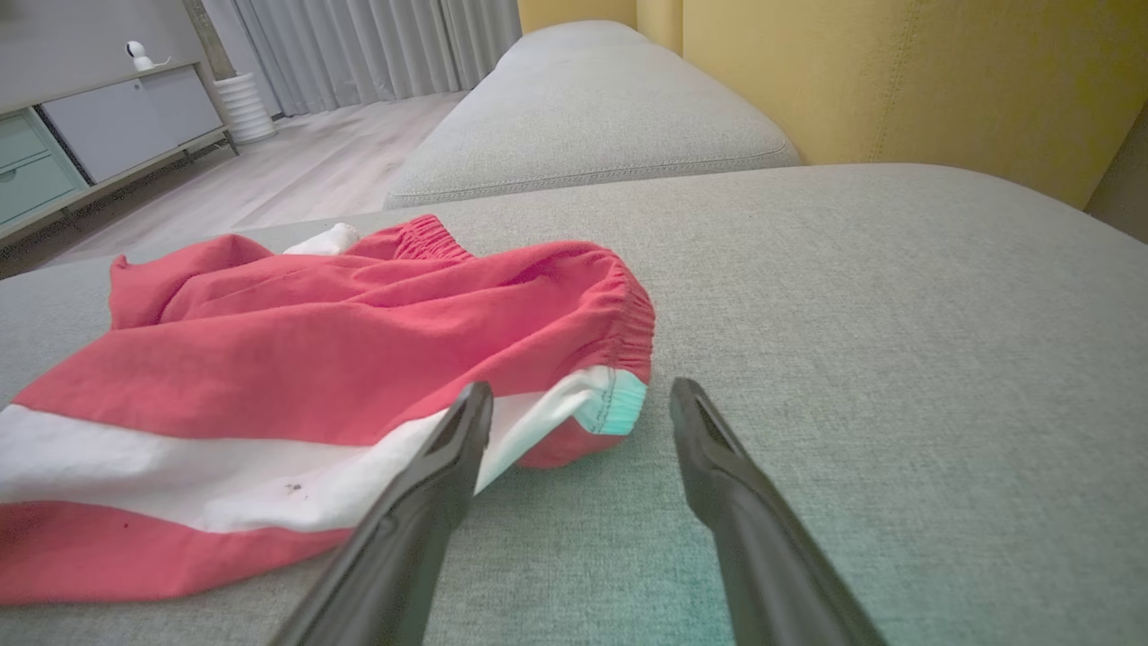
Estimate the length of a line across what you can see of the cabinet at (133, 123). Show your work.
Actual size: about 33.4 cm
Edges: (119, 82), (147, 161)
Apparent size = sqrt((147 - 119)^2 + (161 - 82)^2) = 84 px
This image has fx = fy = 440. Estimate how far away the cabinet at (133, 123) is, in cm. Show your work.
Distance = focal length * actual size / apparent size = 440 * 33.4 / 84 = 175.0 cm
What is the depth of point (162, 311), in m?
0.182
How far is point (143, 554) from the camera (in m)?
0.144
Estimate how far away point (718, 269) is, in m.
0.234
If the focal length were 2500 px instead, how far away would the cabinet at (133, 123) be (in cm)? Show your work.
Distance = focal length * actual size / apparent size = 2500 * 33.4 / 84 = 994.0 cm
